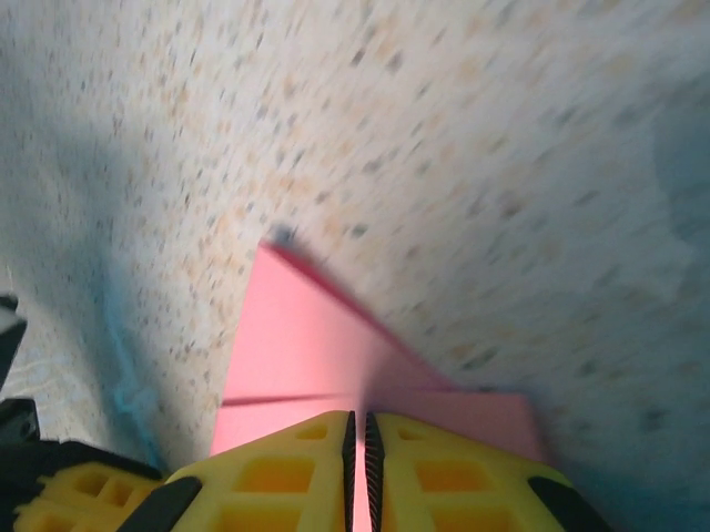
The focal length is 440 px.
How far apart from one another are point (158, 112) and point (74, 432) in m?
0.22

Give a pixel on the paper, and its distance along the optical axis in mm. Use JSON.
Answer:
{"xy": [300, 344], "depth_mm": 103}

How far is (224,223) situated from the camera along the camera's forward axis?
0.12 meters

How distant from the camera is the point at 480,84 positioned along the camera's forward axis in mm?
66

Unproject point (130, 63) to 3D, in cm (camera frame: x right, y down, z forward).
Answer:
(-7.0, -6.4, 13.3)

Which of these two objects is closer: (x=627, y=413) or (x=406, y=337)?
(x=627, y=413)

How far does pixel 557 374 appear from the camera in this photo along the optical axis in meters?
0.07

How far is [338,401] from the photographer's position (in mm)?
98

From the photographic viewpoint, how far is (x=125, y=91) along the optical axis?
0.14 m

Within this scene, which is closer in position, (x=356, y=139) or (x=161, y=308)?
(x=356, y=139)

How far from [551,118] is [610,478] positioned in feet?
0.18

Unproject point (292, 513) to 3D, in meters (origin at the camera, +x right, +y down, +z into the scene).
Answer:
(-0.008, 0.031, 0.056)

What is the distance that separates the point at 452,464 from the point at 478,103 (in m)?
0.06

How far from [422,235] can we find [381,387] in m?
0.03

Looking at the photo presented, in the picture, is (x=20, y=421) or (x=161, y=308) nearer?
(x=161, y=308)

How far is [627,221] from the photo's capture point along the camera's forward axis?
5.7 centimetres

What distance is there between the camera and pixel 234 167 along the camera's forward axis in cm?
10.9

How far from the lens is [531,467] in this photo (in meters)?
0.07
